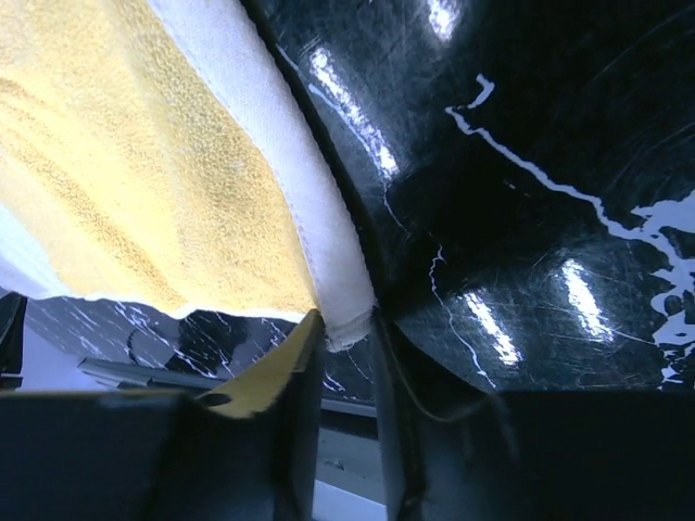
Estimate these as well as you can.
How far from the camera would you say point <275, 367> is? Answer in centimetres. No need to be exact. 9 centimetres.
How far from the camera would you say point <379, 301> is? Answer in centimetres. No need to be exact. 14 centimetres.
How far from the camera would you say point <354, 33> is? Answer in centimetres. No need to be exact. 8 centimetres.
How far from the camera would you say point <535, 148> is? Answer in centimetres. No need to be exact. 8 centimetres.
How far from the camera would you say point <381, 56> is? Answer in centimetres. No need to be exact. 8 centimetres.
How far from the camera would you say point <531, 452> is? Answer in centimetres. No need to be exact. 3 centimetres.
